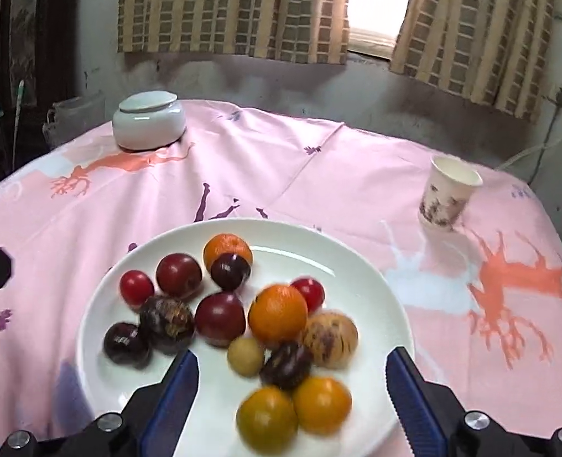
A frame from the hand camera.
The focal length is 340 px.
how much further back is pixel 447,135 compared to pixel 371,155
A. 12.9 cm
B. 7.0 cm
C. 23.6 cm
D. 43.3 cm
D
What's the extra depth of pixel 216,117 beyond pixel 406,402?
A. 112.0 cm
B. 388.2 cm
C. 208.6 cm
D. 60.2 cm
D
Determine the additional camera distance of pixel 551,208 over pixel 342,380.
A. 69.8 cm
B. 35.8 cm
A
